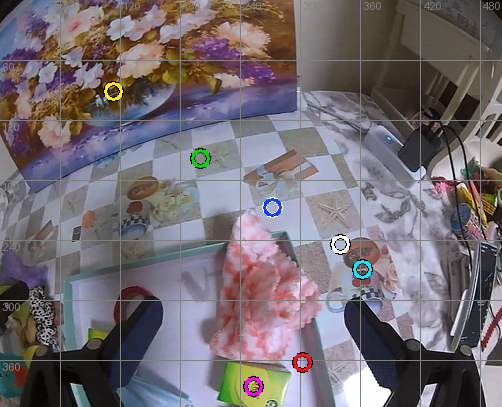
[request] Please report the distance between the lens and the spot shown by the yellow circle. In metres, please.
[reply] 0.265 meters
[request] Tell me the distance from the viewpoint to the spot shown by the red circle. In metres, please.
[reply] 0.176 meters
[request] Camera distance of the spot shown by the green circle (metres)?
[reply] 0.314 meters
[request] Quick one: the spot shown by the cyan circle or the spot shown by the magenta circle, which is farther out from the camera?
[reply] The spot shown by the cyan circle
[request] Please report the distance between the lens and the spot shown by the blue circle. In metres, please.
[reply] 0.271 meters
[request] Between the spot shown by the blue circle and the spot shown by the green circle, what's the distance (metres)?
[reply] 0.132 meters
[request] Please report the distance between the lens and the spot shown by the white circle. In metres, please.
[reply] 0.244 meters
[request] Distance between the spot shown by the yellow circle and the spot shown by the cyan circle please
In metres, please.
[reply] 0.438 meters
